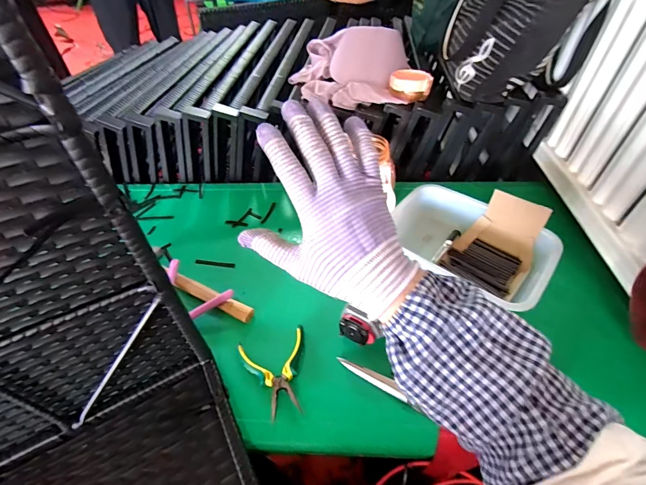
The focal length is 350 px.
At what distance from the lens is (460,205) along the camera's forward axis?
716mm

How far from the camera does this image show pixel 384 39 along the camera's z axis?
2.484 feet

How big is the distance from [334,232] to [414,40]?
90.8cm

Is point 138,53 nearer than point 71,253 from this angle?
No

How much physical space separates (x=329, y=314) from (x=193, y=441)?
0.886ft

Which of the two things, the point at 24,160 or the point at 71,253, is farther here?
the point at 71,253

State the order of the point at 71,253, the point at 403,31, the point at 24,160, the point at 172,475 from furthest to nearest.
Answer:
the point at 403,31 > the point at 172,475 > the point at 71,253 > the point at 24,160

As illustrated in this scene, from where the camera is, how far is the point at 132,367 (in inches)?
19.61

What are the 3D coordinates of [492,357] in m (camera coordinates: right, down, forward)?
(0.128, 0.087, 0.266)

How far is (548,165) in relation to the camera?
2.493ft

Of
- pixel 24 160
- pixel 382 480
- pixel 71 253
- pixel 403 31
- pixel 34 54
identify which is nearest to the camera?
pixel 34 54

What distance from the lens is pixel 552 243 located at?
60.9cm

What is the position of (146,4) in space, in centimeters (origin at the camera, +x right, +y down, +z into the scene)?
(-75.8, -102.3, 151.5)

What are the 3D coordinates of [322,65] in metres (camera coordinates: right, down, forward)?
(-0.001, -0.428, 0.850)

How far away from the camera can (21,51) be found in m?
0.24

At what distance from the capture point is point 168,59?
107.6 centimetres

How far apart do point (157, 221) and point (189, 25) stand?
1.87m

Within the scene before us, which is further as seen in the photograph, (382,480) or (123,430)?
(382,480)

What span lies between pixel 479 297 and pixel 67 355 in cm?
46.7

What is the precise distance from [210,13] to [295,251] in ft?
5.07

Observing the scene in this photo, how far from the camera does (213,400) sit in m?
0.52

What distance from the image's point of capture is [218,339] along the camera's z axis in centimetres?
57.9

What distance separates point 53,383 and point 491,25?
0.91m
